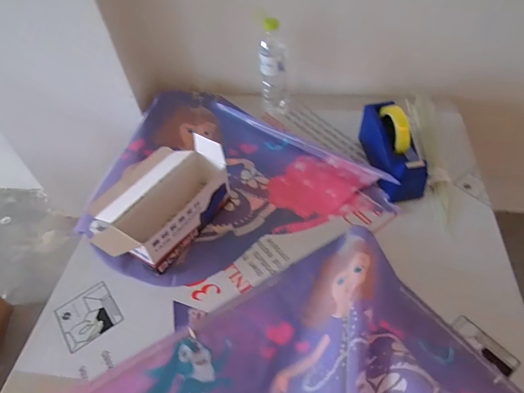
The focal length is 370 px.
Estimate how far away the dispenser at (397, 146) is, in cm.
74.3
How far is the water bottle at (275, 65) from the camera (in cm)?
86.3
